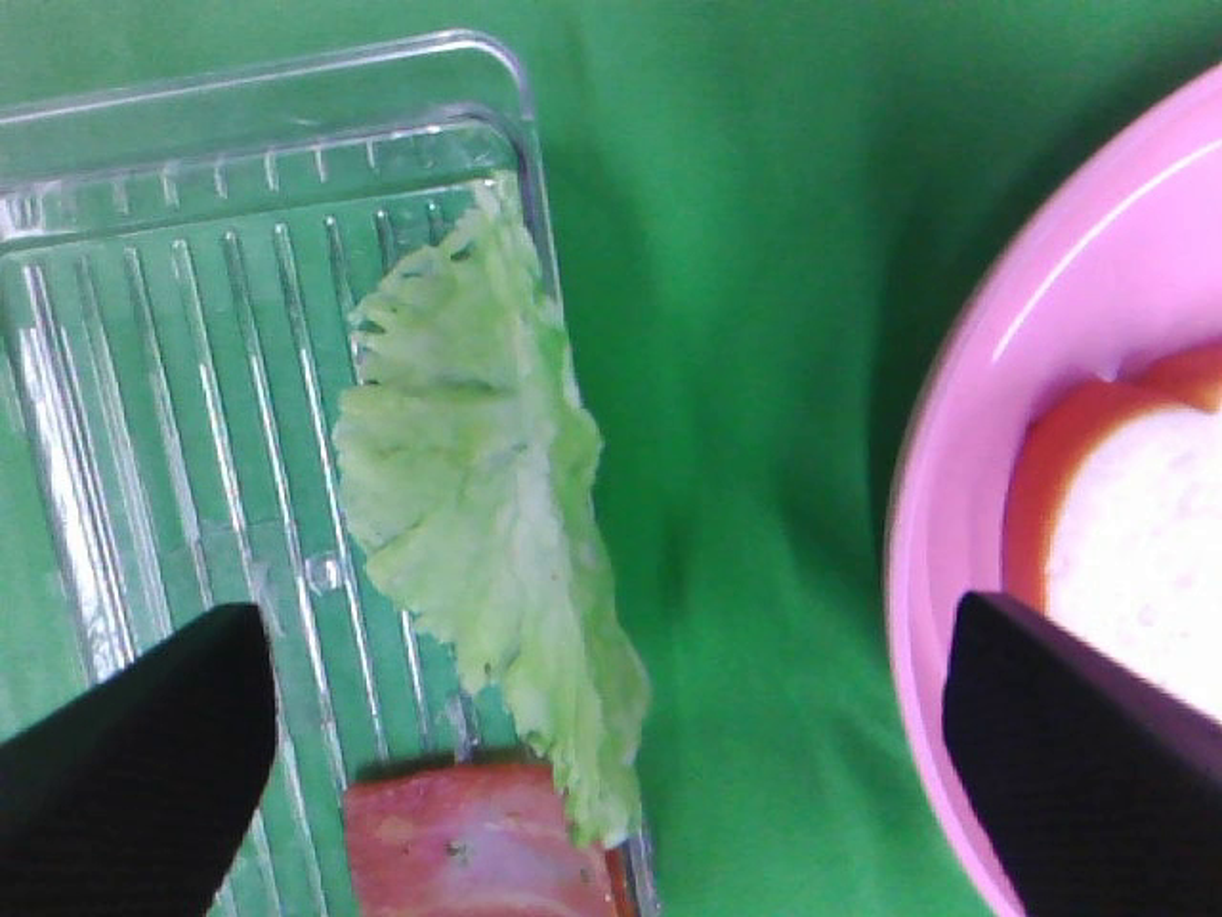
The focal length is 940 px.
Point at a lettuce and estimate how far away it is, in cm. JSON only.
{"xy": [468, 444], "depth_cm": 19.2}
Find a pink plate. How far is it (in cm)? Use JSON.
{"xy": [1110, 281], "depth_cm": 18.6}
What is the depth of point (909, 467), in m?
0.171
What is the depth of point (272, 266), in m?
0.201
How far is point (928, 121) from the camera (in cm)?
19.1
